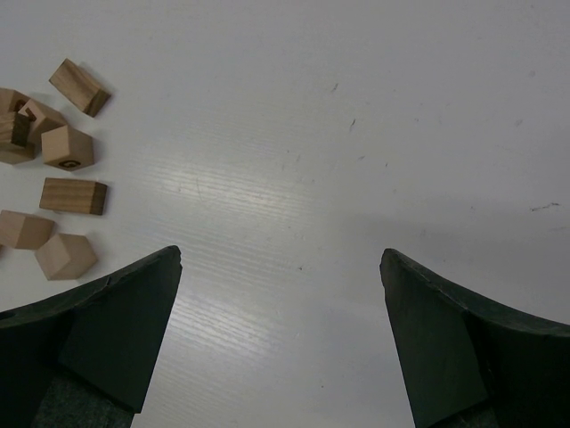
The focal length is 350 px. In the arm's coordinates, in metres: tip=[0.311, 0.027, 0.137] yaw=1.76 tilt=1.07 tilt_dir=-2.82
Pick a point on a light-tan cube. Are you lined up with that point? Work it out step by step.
Light-tan cube: at (66, 256)
Going straight down, the gripper lands at: (325, 264)
Offset right in the image ≈ -0.213 m
Offset up in the image ≈ 0.006 m
Image right, in the arm's axes = (cos(yaw), sin(yaw)) = (cos(1.76), sin(1.76)) = (-0.188, 0.982)
Image up, in the arm's axes = (-sin(yaw), cos(yaw)) = (-0.982, -0.188)
Move = offset right × image right + offset up × image up = -0.213 × (-0.188, 0.982) + 0.006 × (-0.982, -0.188) = (0.034, -0.210) m
New position = tip + move = (0.311, 0.027) + (0.034, -0.210) = (0.345, -0.183) m
Distance to move = √(0.034² + (-0.210)²) = 0.213 m
Lined up (within 0.02 m)? 0.213 ≥ 0.02, so no
